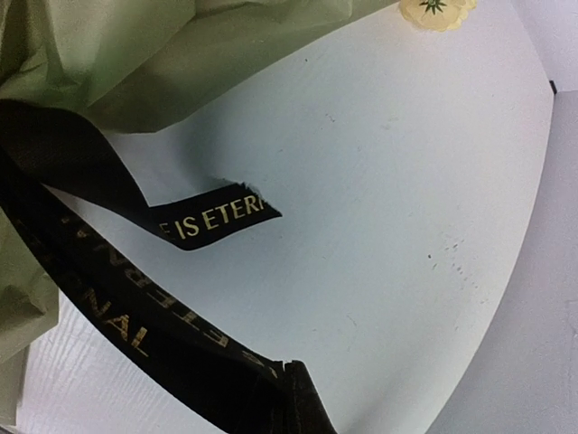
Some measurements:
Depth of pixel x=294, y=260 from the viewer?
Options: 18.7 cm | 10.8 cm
18.7 cm
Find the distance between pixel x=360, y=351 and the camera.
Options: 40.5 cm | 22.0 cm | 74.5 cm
22.0 cm
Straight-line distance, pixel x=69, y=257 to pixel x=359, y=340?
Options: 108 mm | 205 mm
205 mm
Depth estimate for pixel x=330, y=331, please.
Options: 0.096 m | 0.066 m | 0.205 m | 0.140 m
0.205 m
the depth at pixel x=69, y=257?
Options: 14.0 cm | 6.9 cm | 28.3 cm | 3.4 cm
6.9 cm
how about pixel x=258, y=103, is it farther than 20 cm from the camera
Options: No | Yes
No
